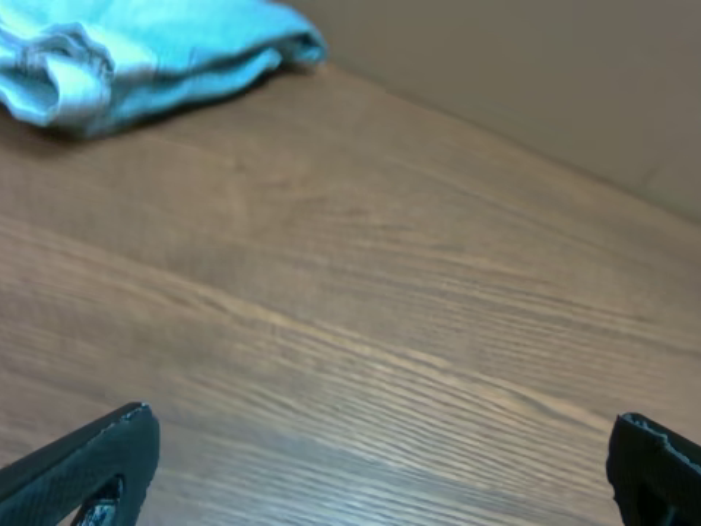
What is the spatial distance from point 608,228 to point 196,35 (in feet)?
1.44

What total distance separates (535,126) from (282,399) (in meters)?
0.47

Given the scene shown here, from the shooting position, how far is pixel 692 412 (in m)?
0.33

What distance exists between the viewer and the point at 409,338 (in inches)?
11.33

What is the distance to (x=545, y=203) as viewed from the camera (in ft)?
1.59

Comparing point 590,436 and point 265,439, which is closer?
point 265,439

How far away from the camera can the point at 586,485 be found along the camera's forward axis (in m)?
0.25

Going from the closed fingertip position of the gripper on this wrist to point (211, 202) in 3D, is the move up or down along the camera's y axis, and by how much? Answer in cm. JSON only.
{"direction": "up", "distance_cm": 7.3}

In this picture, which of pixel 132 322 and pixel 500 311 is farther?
pixel 500 311

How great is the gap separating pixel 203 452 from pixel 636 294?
394 mm

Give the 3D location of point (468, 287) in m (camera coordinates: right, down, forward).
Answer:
(0.086, 0.018, 0.342)

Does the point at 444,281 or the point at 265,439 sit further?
the point at 444,281

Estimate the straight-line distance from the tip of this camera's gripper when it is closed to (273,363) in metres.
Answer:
0.16

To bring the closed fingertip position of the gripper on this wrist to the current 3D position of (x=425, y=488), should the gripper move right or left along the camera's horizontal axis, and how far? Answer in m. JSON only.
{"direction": "right", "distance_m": 0.030}

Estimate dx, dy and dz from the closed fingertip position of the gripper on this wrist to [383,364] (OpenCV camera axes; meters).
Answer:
(0.012, 0.023, 0.172)

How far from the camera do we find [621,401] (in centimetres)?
31.0

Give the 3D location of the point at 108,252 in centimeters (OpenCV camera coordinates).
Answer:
(-12.7, -0.6, 26.0)

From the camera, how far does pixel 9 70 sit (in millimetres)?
274

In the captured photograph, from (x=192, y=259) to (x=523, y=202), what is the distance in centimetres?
33.4

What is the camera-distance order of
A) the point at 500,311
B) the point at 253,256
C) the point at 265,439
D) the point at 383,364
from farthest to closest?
1. the point at 500,311
2. the point at 253,256
3. the point at 383,364
4. the point at 265,439

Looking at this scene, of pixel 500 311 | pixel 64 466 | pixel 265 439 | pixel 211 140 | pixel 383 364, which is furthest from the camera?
pixel 211 140

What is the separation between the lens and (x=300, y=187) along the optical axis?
1.176 ft

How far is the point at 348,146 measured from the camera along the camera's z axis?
1.397ft

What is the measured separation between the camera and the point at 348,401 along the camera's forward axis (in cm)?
24.3

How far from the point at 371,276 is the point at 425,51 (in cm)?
32.5

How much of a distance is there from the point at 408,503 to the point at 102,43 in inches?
11.57

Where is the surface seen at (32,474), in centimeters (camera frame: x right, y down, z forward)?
(-4.3, 2.9, 6.8)
